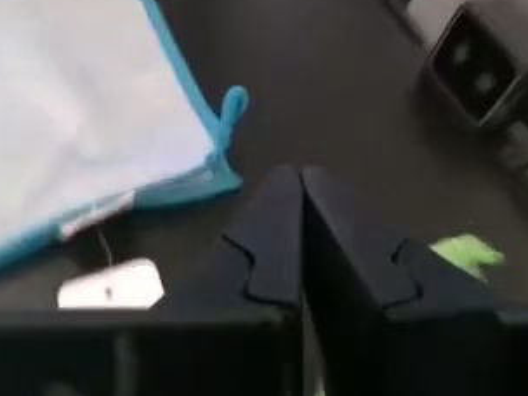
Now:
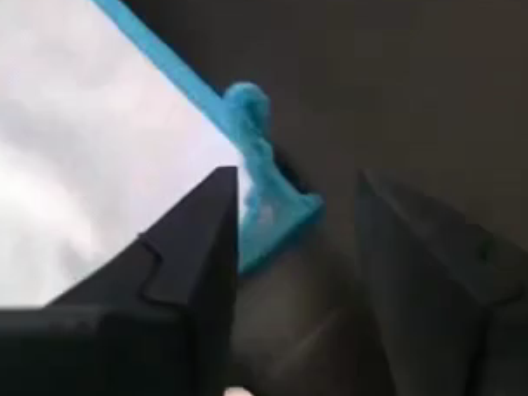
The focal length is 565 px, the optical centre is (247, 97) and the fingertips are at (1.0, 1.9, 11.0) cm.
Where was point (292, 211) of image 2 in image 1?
[224, 181]
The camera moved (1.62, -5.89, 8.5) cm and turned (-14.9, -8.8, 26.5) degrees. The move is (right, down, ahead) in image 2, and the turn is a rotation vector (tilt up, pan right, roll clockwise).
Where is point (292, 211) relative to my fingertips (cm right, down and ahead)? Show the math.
Same point in image 1: (224, 181)
Lens distortion: small
Without the rotation = (224, 181) rotated by (14.9, 8.8, -26.5) degrees = (315, 20)
Disparity in y = 20 - 211 = -191 px
Pixels from centre = 20 - 97 = -77 px
Depth = (focal length · move down - pixels from centre · move ahead) / disparity = (565 · (-5.89) - (-77) · 8.5) / (-191) = (-3327.85 - (-654.5)) / (-191) = -2673.35 / (-191) = 14.0 cm
Right of the camera = (x - centre x) · depth / focal length = (292 - 247) · 14.0 / 565 = 1.1 cm
Down from the camera = (y - centre y) · depth / focal length = (211 - 97) · 14.0 / 565 = 2.8 cm
From the fingertips = (right, down, depth) - fingertips = (1.1, 2.8, 14.0) - (1.0, 1.9, 11.0) = (0.1, 0.9, 3.0) cm
Would the fingertips close on that exact spot? no
